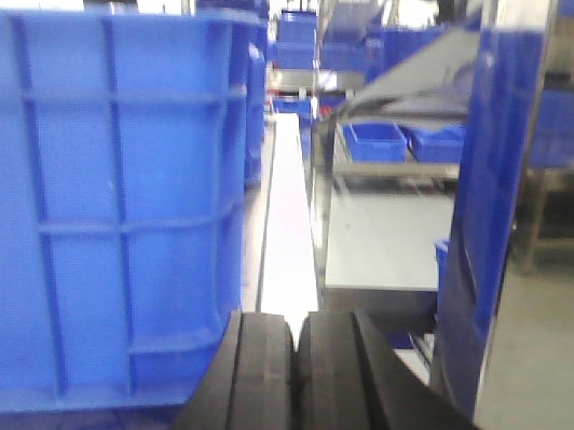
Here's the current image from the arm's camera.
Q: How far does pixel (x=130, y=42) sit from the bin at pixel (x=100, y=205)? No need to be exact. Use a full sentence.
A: The estimated distance from pixel (x=130, y=42) to the bin at pixel (x=100, y=205) is 6 centimetres.
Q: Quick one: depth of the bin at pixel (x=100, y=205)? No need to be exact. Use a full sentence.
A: The range from the camera to the bin at pixel (x=100, y=205) is 20 centimetres.
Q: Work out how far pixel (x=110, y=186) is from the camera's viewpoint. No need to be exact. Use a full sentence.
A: In camera coordinates, pixel (x=110, y=186) has a depth of 20 centimetres.
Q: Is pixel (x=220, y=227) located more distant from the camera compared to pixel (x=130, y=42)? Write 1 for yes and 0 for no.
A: 1
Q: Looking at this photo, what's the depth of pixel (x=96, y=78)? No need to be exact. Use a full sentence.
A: In this image, the depth of pixel (x=96, y=78) is roughly 19 centimetres.
